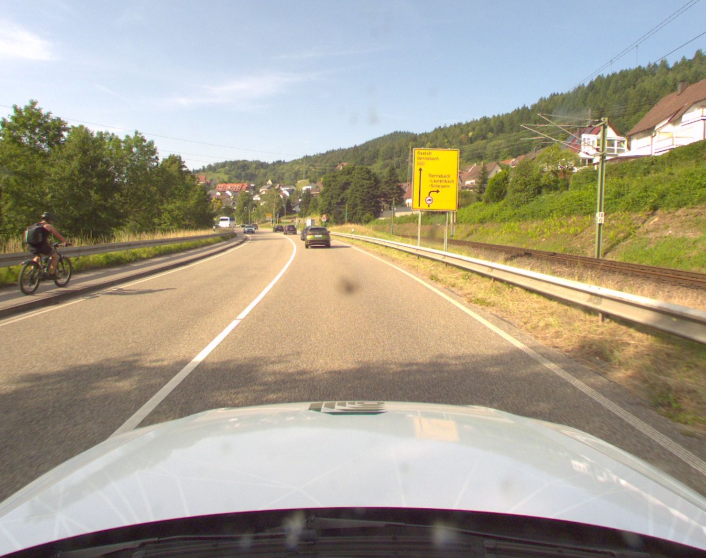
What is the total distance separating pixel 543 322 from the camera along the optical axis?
6.76m

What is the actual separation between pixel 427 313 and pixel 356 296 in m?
2.33

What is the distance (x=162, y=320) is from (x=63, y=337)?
1522 millimetres

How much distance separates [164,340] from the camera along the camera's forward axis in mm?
6518

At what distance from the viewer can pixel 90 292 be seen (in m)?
11.5

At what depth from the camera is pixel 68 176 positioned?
35.7m

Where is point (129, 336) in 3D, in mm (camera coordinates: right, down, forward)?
(-3217, 790, 6700)

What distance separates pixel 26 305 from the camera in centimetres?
909

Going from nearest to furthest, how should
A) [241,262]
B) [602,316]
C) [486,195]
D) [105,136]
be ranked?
[602,316] < [241,262] < [105,136] < [486,195]

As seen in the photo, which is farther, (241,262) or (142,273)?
(241,262)

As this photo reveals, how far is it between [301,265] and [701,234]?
706 inches

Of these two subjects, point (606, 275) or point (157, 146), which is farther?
point (157, 146)

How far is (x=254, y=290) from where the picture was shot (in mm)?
11403

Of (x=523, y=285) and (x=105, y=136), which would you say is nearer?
(x=523, y=285)

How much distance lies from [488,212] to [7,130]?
2137 inches

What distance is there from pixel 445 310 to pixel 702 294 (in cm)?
547

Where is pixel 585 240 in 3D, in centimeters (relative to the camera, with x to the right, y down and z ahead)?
(1559, -262, 3151)

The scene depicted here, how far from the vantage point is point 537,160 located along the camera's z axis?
50.3 m

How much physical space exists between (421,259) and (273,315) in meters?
9.62

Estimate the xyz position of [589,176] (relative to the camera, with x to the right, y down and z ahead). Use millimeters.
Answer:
(22385, -9701, 43748)

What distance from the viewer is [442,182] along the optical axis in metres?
20.3

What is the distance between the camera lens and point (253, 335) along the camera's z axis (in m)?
6.70

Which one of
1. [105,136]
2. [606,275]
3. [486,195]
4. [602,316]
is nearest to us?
[602,316]
